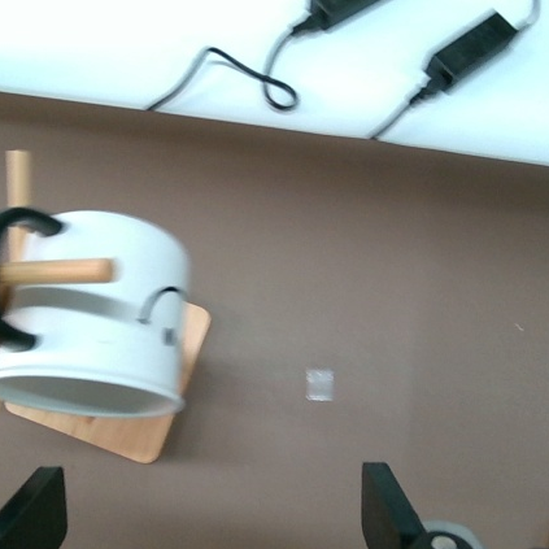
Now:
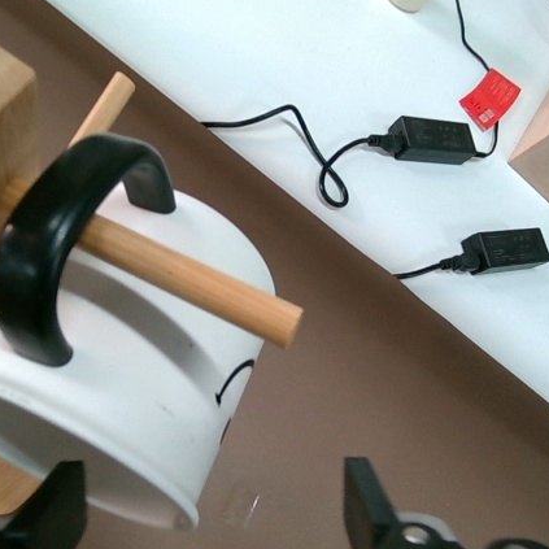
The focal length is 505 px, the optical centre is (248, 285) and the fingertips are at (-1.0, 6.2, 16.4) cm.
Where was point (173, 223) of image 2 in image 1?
[70, 235]
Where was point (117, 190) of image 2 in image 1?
[30, 235]
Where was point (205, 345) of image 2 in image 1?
[117, 295]
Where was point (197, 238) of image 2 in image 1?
[86, 237]
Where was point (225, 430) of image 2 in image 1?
[167, 335]
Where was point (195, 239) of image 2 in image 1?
[84, 239]
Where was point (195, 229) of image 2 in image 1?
[83, 232]
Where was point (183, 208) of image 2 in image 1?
[74, 222]
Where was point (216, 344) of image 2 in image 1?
[126, 291]
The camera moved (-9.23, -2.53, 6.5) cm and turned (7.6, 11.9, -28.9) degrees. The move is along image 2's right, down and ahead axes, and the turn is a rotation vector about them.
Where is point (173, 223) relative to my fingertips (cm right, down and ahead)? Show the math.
Same point in image 1: (70, 235)
Lens distortion: small
Corrected for the turn = (70, 235) rotated by (-7.6, -11.9, 28.9) degrees = (-15, 185)
Parallax in x = -15 - 173 = -188 px
Pixels from centre = -15 - 248 = -263 px
Depth = (focal length · move right - pixels from centre · move ahead) / parallax = (505 · (-9.23) - (-263) · 6.5) / (-188) = (-4661.15 - (-1709.5)) / (-188) = -2951.65 / (-188) = 15.7 cm
Right of the camera = (x - centre x) · depth / focal length = (173 - 248) · 15.7 / 505 = -2.3 cm
Down from the camera = (y - centre y) · depth / focal length = (223 - 285) · 15.7 / 505 = -1.9 cm
Offset = (right, down, depth) - fingertips = (-2.3, -1.9, 15.7) - (-1.0, 6.2, 16.4) = (-1.3, -8.1, -0.7) cm
Would closing now pinch that exact spot? no
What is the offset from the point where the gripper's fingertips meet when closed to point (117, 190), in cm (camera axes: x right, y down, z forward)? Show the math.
Same point in image 1: (30, 235)
Lens distortion: small
Corrected for the turn = (30, 235) rotated by (-7.6, -11.9, 28.9) degrees = (-56, 162)
Parallax in x = -56 - 117 = -173 px
Pixels from centre = -56 - 248 = -304 px
Depth = (focal length · move right - pixels from centre · move ahead) / parallax = (505 · (-9.23) - (-304) · 6.5) / (-173) = (-4661.15 - (-1976)) / (-173) = -2685.15 / (-173) = 15.5 cm
Right of the camera = (x - centre x) · depth / focal length = (117 - 248) · 15.5 / 505 = -4.0 cm
Down from the camera = (y - centre y) · depth / focal length = (190 - 285) · 15.5 / 505 = -2.9 cm
Offset = (right, down, depth) - fingertips = (-4.0, -2.9, 15.5) - (-1.0, 6.2, 16.4) = (-3.0, -9.1, -0.9) cm
Would closing now pinch that exact spot? no
